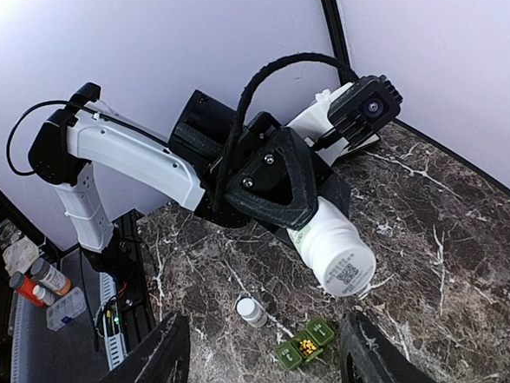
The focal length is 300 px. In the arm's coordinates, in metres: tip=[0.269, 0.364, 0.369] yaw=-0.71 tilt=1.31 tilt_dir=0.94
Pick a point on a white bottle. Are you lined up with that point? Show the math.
White bottle: pixel (330, 246)
Spot straight below the gripper: below the image
Offset right in the image ≈ 0.026 m
Offset up in the image ≈ 0.034 m
Image right, in the arm's axes = (cos(yaw), sin(yaw)) = (cos(-0.71), sin(-0.71)) = (0.758, -0.652)
Image up, in the arm's axes = (-sin(yaw), cos(yaw)) = (0.652, 0.758)
Move = offset right · image right + offset up · image up = 0.026 · (0.758, -0.652) + 0.034 · (0.652, 0.758) = (0.042, 0.009) m
Target = tip + move = (0.269, 0.364) + (0.042, 0.009) = (0.311, 0.373) m
Distance to move = √(0.042² + 0.009²) = 0.043 m
Lined up (within 0.02 m)? 0.043 ≥ 0.02, so no
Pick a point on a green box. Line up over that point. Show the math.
Green box: pixel (322, 334)
Spot straight below the gripper: below the image
Offset right in the image ≈ -0.012 m
Offset up in the image ≈ 0.099 m
Image right, in the arm's axes = (cos(yaw), sin(yaw)) = (cos(-0.71), sin(-0.71)) = (0.758, -0.652)
Image up, in the arm's axes = (-sin(yaw), cos(yaw)) = (0.652, 0.758)
Move = offset right · image right + offset up · image up = -0.012 · (0.758, -0.652) + 0.099 · (0.652, 0.758) = (0.055, 0.083) m
Target = tip + move = (0.269, 0.364) + (0.055, 0.083) = (0.324, 0.447) m
Distance to move = √(0.055² + 0.083²) = 0.100 m
Lined up before the move (within 0.02 m)? 0.100 ≥ 0.02, so no
